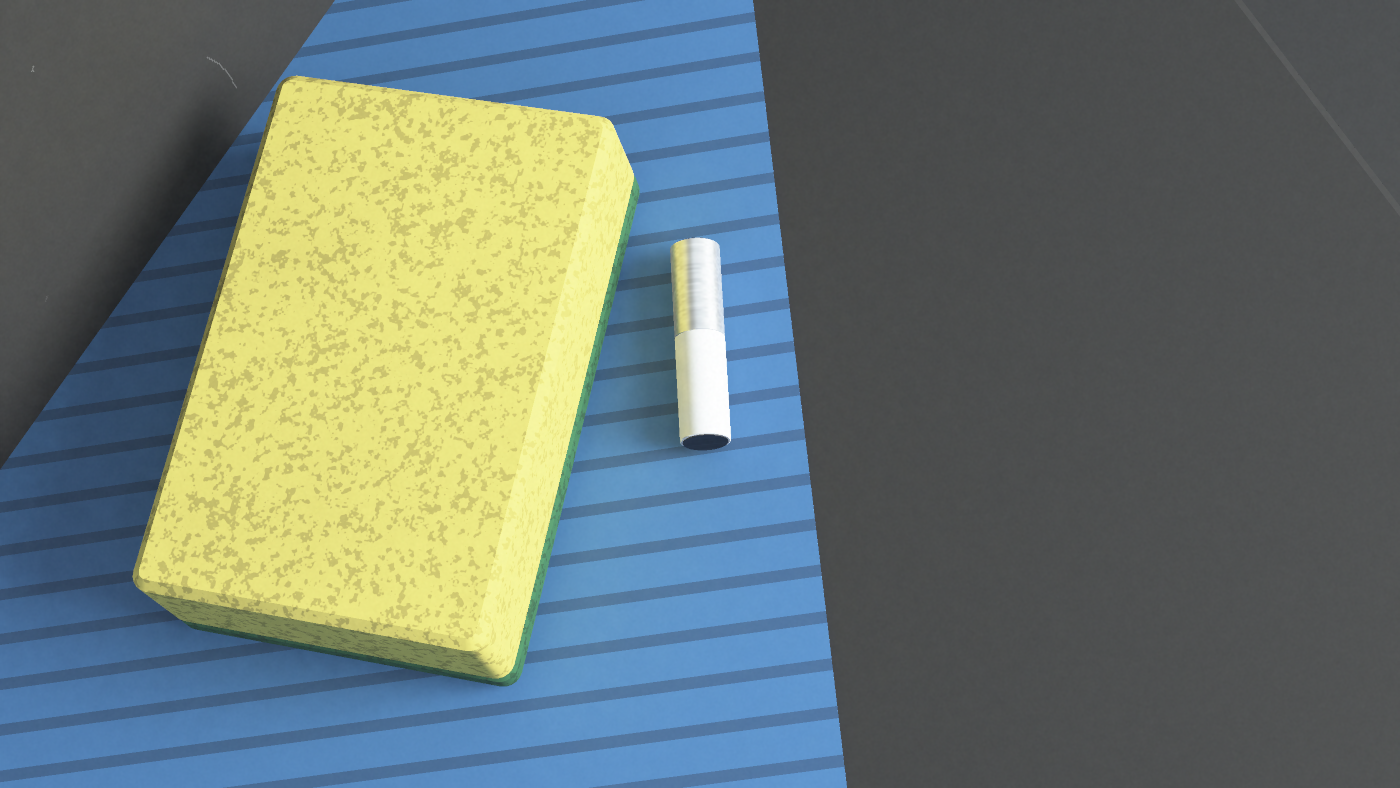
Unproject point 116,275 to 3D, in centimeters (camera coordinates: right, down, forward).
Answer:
(-12.7, -2.6, 55.6)

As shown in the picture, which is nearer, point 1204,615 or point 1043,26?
point 1204,615

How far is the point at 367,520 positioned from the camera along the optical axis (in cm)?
50.0

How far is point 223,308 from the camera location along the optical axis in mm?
521

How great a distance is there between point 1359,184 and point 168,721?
270 millimetres

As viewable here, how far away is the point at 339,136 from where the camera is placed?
530 millimetres

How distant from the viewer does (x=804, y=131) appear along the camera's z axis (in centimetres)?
55.1

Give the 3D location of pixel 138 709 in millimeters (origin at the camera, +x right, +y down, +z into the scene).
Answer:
(-116, 65, 529)

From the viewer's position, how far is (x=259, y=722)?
1.718ft

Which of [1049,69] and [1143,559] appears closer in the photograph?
[1143,559]

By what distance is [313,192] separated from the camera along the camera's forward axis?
0.53m

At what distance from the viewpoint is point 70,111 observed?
0.51 metres

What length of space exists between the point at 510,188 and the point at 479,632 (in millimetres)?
93

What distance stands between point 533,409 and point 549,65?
0.323 feet

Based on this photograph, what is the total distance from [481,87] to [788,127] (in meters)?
0.07

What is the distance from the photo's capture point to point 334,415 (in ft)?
1.67

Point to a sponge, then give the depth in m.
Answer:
(393, 379), 0.509 m
